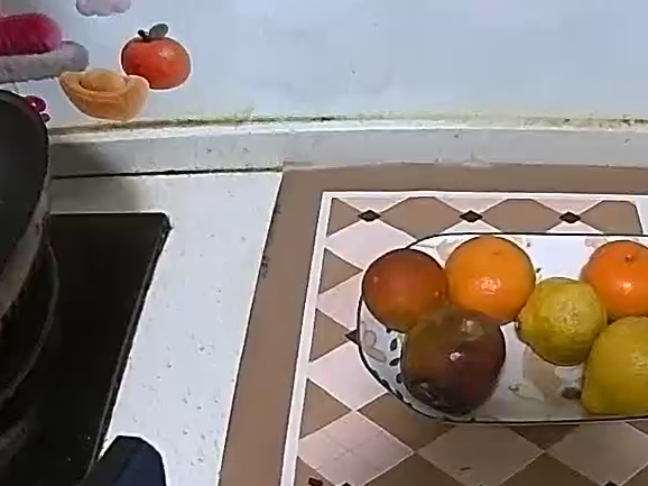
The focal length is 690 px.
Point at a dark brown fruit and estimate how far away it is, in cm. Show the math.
Location: (453, 357)
Endpoints: (436, 409), (467, 310)
Apparent span = sqrt((467 - 436)^2 + (409 - 310)^2) = 104 px
True span ≈ 6.4 cm
Depth = focal length * true span / apparent span = 690 * 6.4 / 104 = 42.5 cm
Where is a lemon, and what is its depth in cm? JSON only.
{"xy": [633, 361], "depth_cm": 38.7}
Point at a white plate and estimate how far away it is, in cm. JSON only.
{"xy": [534, 392], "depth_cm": 44.4}
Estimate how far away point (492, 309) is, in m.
0.453
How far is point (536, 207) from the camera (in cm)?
57.1
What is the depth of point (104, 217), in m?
0.570
